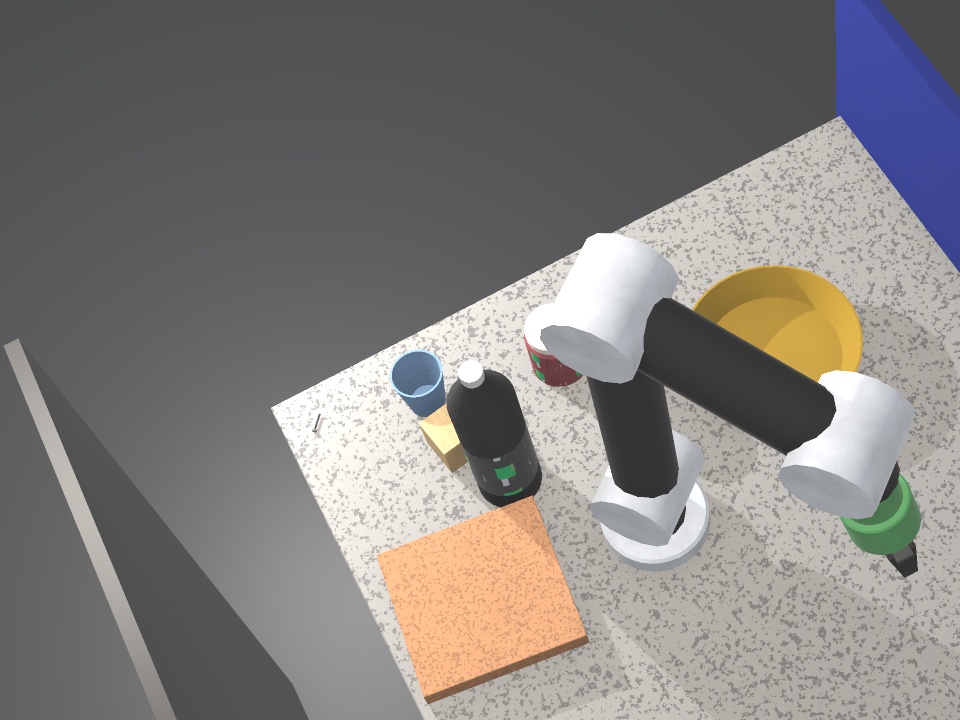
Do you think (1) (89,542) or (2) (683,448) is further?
(2) (683,448)

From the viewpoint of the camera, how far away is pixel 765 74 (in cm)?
390.4

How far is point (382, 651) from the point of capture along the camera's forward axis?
3.444 metres

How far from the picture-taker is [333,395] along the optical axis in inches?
104.25

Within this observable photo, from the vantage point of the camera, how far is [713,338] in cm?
195.3

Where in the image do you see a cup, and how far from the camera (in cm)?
(419, 381), 261.7 cm

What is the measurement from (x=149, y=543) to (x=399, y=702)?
995mm

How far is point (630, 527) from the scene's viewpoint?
2.358 metres

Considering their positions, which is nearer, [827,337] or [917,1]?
[827,337]

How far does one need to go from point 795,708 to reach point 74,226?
222.5 cm

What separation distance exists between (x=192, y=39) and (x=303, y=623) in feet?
4.710

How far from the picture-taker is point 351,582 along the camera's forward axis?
11.548 feet

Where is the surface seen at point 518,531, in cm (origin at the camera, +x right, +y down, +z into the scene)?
(5.1, 22.5, 247.0)

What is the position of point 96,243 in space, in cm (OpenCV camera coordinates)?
(-81.2, -24.7, 398.8)

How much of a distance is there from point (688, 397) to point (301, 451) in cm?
79.3

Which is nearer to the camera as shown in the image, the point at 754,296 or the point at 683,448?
the point at 683,448

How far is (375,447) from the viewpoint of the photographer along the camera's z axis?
8.523 feet

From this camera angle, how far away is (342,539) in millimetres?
2540
